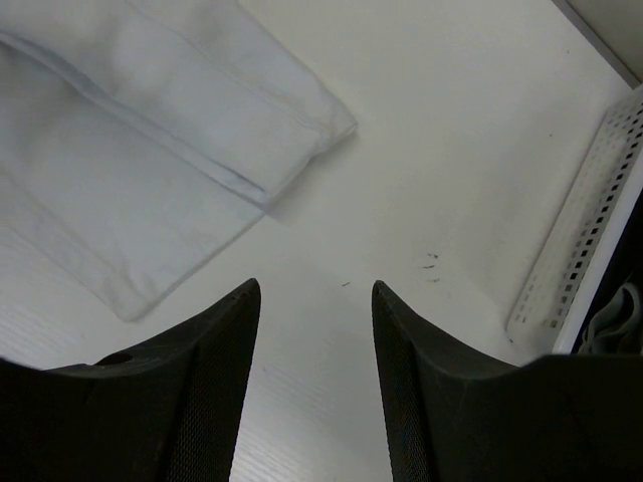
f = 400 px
Question: Would the white plastic basket seen at <550, 310> be cut away before the middle if you cropped the photo bit by bit from its left side?
Answer: no

Question: To group a napkin with the white plastic basket seen at <550, 310>, which side of the photo, left or right, should it be placed on?
Answer: right

